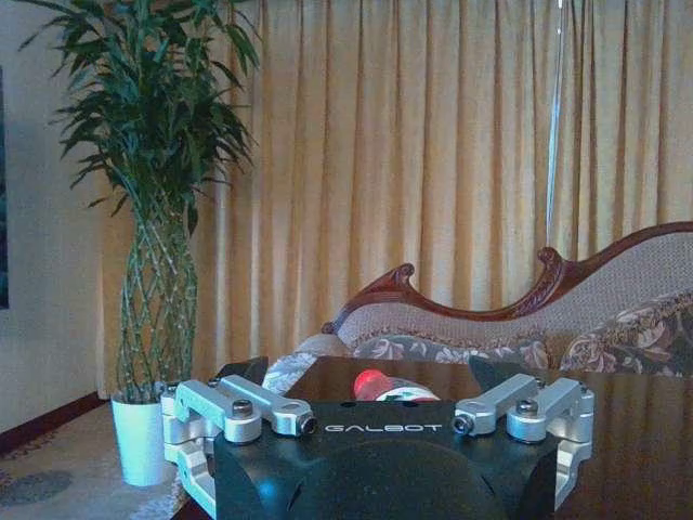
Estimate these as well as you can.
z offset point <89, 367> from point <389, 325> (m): 0.82
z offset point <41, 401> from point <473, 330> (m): 0.48
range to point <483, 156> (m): 2.17
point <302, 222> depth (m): 2.33
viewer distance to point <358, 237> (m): 2.29
